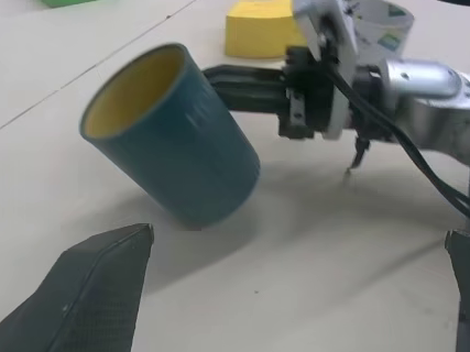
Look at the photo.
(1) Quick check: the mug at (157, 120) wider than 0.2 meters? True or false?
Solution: false
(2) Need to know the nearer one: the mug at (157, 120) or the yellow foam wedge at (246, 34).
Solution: It looks like the mug is nearer.
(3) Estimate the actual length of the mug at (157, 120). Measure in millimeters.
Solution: Around 116 millimeters long.
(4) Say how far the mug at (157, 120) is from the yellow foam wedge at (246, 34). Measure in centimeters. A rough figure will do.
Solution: Estimated: 29 centimeters.
